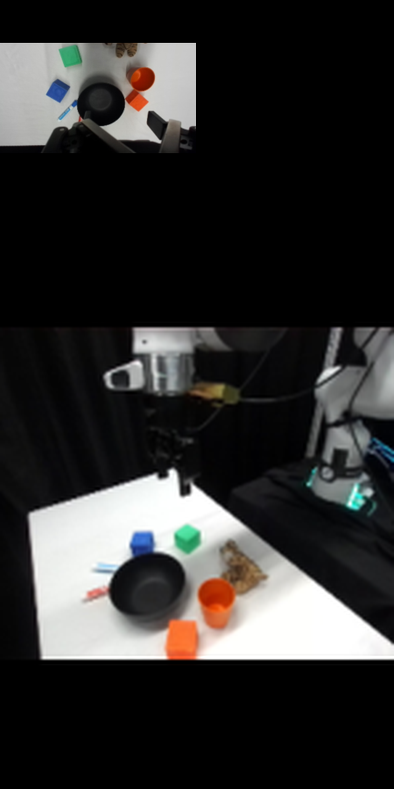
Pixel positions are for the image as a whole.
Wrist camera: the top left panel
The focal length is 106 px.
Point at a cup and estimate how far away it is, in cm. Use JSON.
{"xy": [142, 78], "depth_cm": 40.2}
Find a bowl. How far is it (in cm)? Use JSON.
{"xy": [101, 104], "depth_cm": 44.5}
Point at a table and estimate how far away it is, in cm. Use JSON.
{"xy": [26, 87], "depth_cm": 40.9}
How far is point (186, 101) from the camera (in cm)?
47.1
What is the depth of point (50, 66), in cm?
38.6
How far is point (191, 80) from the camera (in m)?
0.436
